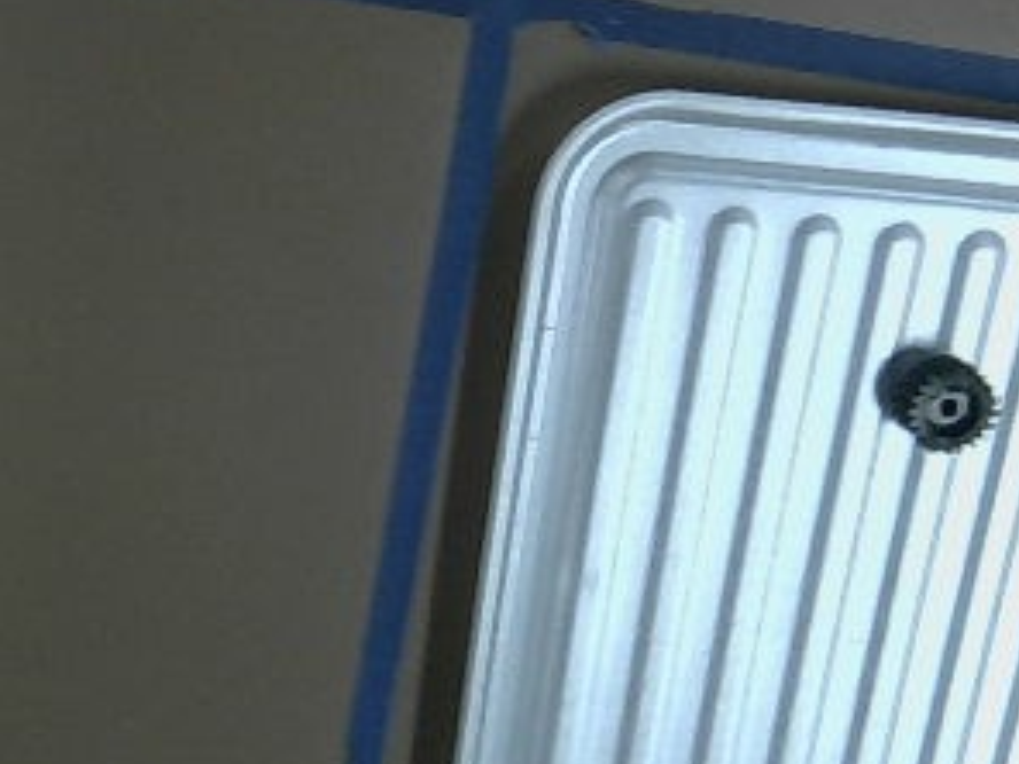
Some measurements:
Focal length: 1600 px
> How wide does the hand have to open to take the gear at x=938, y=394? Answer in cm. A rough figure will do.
3 centimetres
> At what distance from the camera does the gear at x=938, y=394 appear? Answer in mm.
379 millimetres
